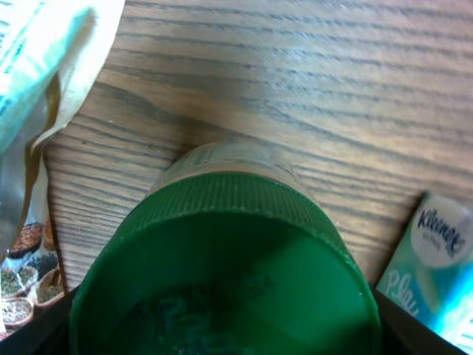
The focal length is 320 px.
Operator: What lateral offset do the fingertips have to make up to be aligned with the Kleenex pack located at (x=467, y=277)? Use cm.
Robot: right by 8cm
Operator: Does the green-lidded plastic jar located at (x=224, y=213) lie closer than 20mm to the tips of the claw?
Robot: no
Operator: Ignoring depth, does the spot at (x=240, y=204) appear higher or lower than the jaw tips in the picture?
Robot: higher
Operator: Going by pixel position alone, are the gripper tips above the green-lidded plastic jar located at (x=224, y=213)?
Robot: no
